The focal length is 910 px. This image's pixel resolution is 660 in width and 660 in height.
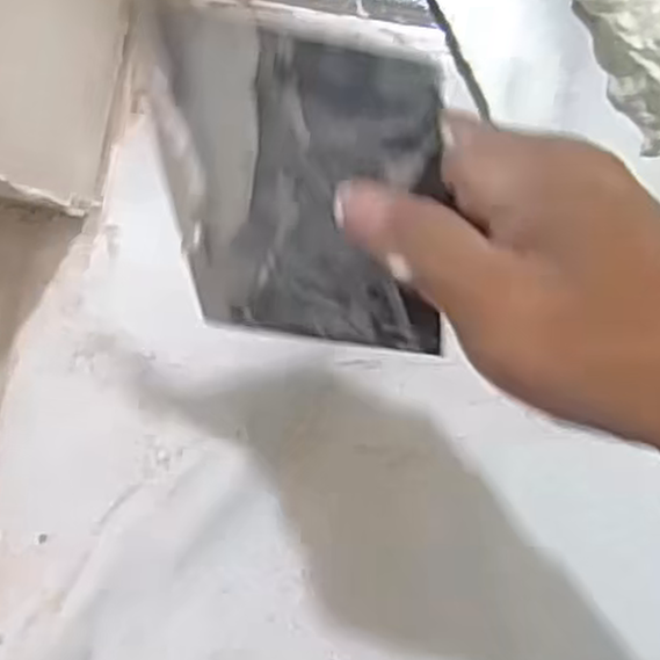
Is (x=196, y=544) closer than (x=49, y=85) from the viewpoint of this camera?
No

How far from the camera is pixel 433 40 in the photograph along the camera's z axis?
0.424m

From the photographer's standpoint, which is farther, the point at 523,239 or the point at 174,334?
the point at 174,334

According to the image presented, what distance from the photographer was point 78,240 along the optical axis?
0.425 meters

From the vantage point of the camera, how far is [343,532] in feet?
1.404

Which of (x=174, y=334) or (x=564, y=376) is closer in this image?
(x=564, y=376)

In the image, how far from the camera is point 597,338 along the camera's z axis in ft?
0.726

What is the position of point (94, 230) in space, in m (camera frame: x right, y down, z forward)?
(-0.112, -0.047, 0.425)

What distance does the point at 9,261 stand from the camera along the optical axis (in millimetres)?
425

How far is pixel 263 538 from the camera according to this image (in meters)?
0.427

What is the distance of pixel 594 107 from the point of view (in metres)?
0.416

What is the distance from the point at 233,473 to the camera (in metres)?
0.427

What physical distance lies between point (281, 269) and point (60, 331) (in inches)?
6.52

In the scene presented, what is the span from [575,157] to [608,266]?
1.13 inches

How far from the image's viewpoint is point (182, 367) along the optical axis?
425 mm

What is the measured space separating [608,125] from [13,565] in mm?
339

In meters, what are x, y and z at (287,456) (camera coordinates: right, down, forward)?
(-0.020, 0.058, 0.426)

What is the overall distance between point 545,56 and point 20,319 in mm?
274

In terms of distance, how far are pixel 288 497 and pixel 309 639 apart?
0.211 feet

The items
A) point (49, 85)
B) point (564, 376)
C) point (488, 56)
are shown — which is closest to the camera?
point (564, 376)

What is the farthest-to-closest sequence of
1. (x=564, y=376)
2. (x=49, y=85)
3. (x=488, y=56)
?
1. (x=488, y=56)
2. (x=49, y=85)
3. (x=564, y=376)

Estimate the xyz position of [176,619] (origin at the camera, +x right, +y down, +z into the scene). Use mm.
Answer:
(-70, 132, 426)

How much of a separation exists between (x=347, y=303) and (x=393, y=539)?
162 mm
